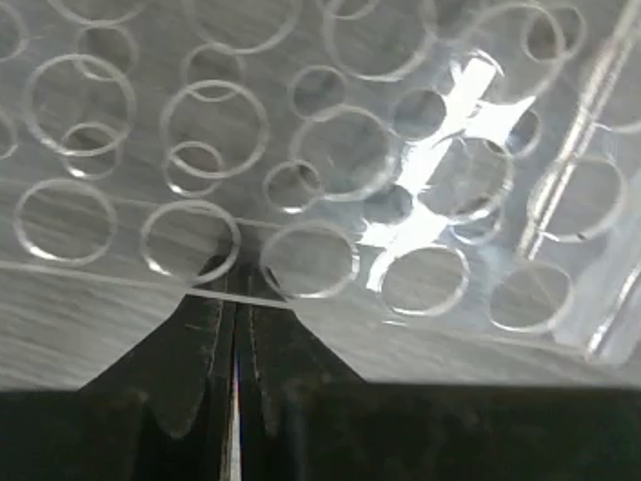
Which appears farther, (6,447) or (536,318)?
(536,318)

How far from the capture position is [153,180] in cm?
13.7

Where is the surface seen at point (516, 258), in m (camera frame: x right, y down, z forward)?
(0.042, 0.004, 0.159)

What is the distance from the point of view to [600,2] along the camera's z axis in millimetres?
131

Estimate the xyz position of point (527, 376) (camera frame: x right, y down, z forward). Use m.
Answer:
(0.049, 0.032, 0.178)

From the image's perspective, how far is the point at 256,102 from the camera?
132 millimetres

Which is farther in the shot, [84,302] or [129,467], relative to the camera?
[84,302]

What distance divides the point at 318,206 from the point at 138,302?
44mm

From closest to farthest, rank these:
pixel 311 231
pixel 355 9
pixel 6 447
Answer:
pixel 6 447
pixel 355 9
pixel 311 231

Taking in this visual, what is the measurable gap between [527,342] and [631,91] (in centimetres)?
6.1

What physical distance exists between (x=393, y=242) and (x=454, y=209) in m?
0.014

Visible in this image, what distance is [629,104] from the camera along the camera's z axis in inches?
5.62

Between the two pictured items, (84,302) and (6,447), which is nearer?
(6,447)

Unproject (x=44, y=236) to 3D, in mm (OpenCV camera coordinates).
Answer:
(-56, -1, 140)

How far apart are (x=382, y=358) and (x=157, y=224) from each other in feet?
0.203

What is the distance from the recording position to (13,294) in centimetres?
14.6

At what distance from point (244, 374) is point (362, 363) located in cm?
8.3

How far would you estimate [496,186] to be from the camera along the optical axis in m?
0.149

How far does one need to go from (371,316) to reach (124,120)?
70 millimetres

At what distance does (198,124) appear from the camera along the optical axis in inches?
5.20

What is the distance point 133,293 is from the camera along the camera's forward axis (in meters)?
0.150

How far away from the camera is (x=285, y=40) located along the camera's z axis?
0.415 feet

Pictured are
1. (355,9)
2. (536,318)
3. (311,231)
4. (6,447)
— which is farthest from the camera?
(536,318)
